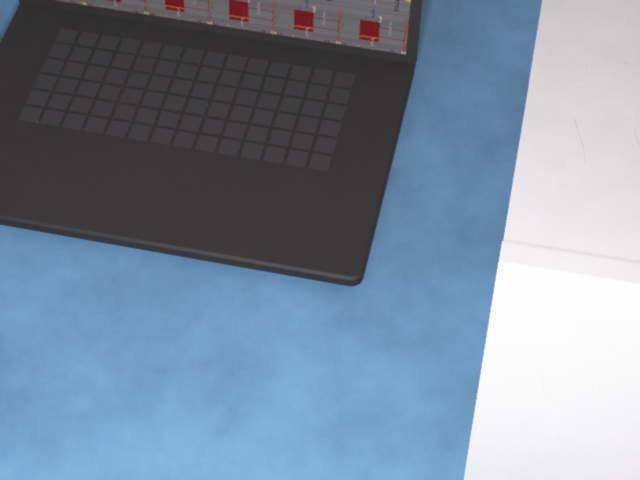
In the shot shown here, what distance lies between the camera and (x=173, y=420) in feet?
3.435

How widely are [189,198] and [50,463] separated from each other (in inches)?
9.75

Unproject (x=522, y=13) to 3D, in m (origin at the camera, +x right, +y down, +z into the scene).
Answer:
(0.182, -0.203, 1.307)

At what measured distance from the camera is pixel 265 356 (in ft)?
3.546

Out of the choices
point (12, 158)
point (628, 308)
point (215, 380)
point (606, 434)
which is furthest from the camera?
point (12, 158)

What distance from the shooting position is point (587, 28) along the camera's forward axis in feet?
2.753

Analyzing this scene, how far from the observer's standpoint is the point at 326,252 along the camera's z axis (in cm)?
112.5

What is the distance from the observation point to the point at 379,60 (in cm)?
125.3

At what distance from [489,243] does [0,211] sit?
1.268 feet

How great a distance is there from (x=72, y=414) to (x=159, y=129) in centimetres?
26.9

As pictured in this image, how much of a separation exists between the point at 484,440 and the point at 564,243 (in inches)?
6.98

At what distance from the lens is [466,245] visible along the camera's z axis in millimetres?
1145

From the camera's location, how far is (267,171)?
1176 mm

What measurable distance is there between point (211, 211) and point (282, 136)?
96mm

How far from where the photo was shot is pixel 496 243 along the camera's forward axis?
1146 mm

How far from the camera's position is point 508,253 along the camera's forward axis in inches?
29.05

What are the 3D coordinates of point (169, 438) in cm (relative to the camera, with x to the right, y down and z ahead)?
(-10.7, 14.1, 103.8)

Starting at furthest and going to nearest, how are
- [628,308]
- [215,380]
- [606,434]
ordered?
[215,380] → [606,434] → [628,308]

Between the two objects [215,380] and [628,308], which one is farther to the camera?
[215,380]

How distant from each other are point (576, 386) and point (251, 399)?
1.040 feet

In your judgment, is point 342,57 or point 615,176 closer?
point 615,176

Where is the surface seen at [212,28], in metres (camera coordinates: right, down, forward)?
(-0.094, -0.185, 1.272)

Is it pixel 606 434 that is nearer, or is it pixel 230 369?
pixel 606 434
